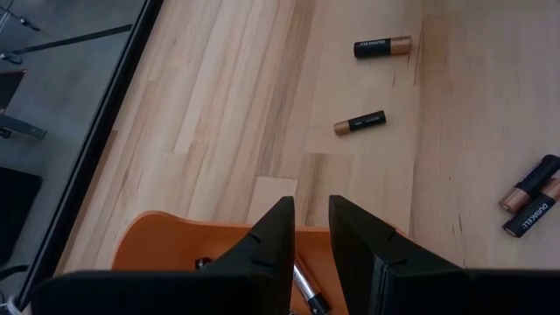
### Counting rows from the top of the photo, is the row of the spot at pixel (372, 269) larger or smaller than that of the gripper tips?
The row number is larger for the spot at pixel (372, 269).

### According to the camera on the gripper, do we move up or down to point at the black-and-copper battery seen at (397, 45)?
Up from the camera's view.

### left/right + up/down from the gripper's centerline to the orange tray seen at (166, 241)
Shift it 10.1 cm to the left and 8.1 cm down.

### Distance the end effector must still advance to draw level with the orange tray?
9.1 cm in the pointing direction.

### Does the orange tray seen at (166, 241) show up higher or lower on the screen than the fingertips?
The orange tray seen at (166, 241) is lower in the frame.

